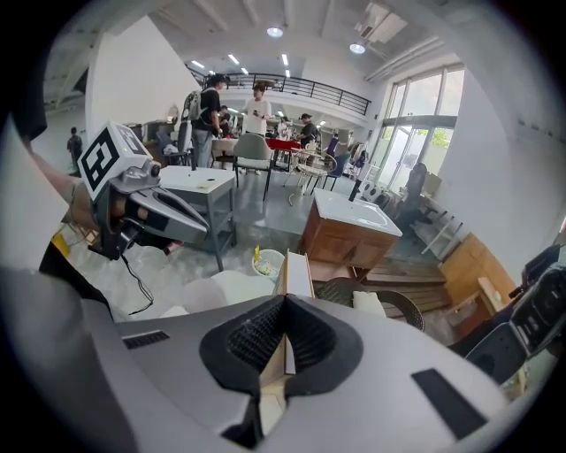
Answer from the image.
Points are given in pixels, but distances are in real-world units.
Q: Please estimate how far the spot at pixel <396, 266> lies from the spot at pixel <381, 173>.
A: 4.42 metres
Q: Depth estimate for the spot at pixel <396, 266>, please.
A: 1.38 metres
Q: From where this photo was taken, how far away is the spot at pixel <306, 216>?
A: 1.70 metres
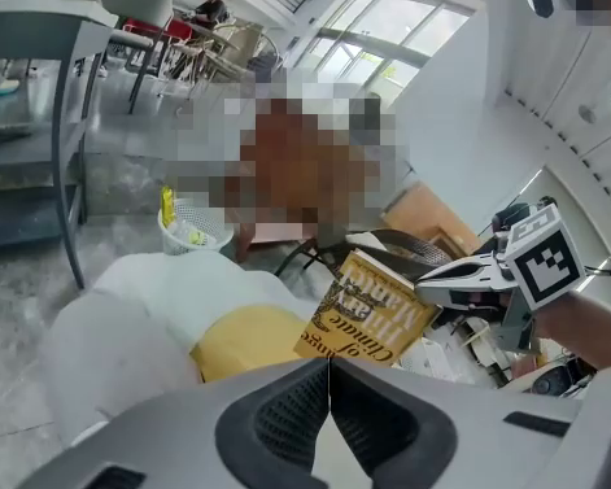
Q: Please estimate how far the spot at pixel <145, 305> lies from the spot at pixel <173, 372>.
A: 0.16 metres
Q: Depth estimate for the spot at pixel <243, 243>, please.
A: 0.98 metres
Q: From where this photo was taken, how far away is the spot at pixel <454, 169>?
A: 2.40 metres
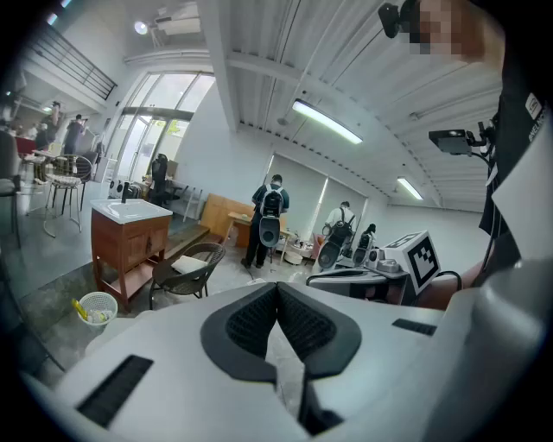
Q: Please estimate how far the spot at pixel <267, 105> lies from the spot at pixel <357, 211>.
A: 4.14 metres
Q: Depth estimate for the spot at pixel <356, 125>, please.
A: 1.87 metres
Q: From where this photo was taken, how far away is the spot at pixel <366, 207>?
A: 4.15 metres
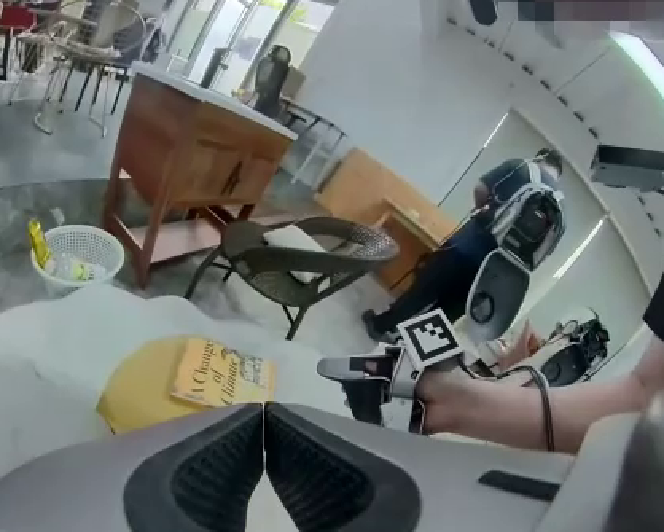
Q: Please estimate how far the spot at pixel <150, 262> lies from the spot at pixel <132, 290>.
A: 0.15 metres
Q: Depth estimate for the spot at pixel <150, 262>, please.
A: 0.78 metres
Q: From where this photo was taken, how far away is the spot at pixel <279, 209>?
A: 1.99 metres
